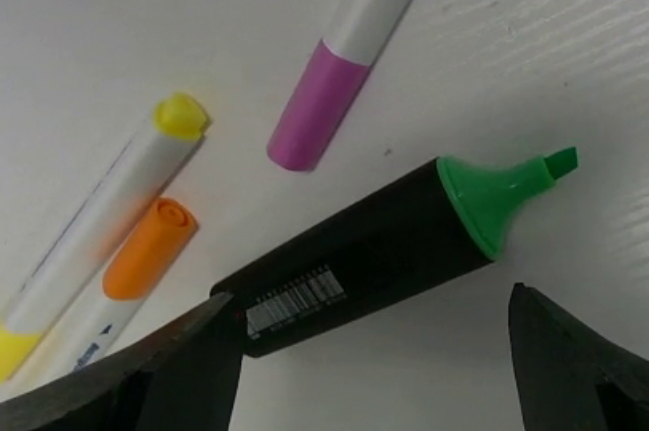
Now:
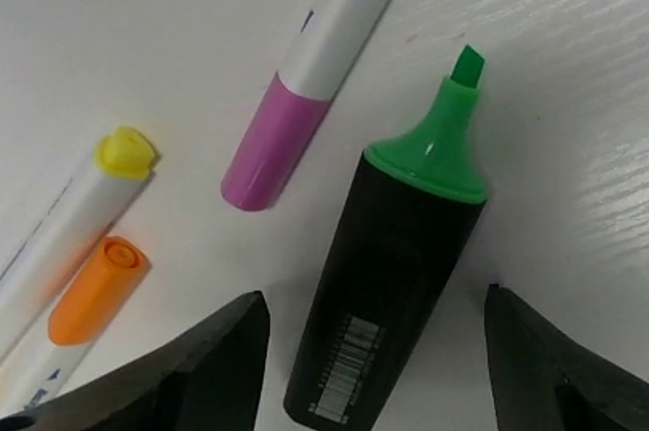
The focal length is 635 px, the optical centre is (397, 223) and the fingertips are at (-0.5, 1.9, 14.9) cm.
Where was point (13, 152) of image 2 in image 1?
[78, 117]
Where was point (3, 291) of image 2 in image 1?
[64, 248]
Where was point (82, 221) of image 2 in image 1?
[138, 181]
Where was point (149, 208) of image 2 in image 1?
[199, 169]
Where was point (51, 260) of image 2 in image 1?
[109, 219]
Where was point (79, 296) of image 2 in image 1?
[132, 253]
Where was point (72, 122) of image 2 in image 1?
[133, 88]
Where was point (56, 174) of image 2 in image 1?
[117, 137]
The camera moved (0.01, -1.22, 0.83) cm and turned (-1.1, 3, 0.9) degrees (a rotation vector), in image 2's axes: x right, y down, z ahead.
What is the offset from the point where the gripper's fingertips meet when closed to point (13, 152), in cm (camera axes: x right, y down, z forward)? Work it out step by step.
Match in image 1: (78, 117)
Lens distortion: small
Corrected for the turn = (78, 117) rotated by (1.1, -3, -0.9) degrees = (32, 107)
Parallax in y = 107 - 152 = -45 px
Pixels from centre = 107 - 223 = -116 px
Depth = (focal length × move down - pixels from centre × move ahead) / parallax = (635 × (-1.22) - (-116) × 0.83) / (-45) = (-774.7 - (-96.28)) / (-45) = -678.42 / (-45) = 15.1 cm
Right of the camera ≈ -9.3 cm
Down from the camera ≈ -1.7 cm
From the fingertips = (right, down, depth) - fingertips = (-9.3, -1.7, 15.1) - (-0.5, 1.9, 14.9) = (-8.8, -3.6, 0.2) cm
Between the fingers? no
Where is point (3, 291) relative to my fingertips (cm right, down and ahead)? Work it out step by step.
Match in image 1: (64, 248)
Lens distortion: small
Corrected for the turn = (64, 248) rotated by (1.1, -3, -0.9) degrees = (21, 242)
Parallax in y = 242 - 291 = -49 px
Pixels from centre = 242 - 223 = 19 px
Depth = (focal length × move down - pixels from centre × move ahead) / parallax = (635 × (-1.22) - 19 × 0.83) / (-49) = (-774.7 - 15.77) / (-49) = -790.47 / (-49) = 16.1 cm
Right of the camera = (x - centre x) × depth / focal length = (3 - 397) × 16.1 / 635 = -10.0 cm
Down from the camera = (y - centre y) × depth / focal length = (291 - 223) × 16.1 / 635 = 1.7 cm
From the fingertips = (right, down, depth) - fingertips = (-10.0, 1.7, 16.1) - (-0.5, 1.9, 14.9) = (-9.5, -0.2, 1.2) cm
Between the fingers? no
